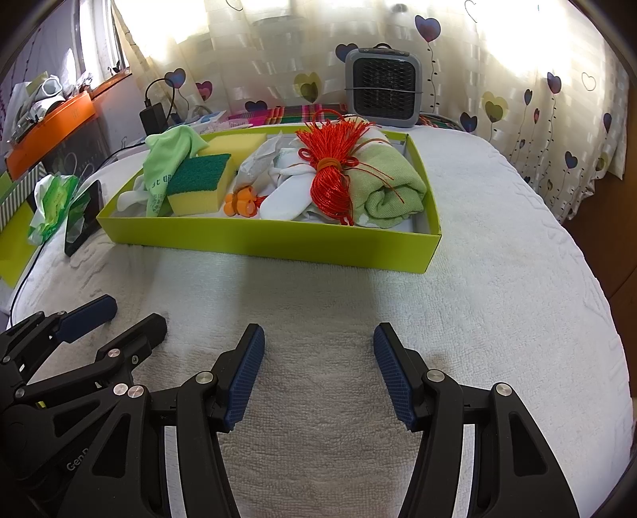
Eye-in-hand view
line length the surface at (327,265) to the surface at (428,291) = 0.06 m.
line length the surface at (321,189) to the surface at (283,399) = 0.12 m.
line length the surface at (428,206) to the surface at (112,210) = 0.27 m.
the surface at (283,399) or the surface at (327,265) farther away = The surface at (327,265).
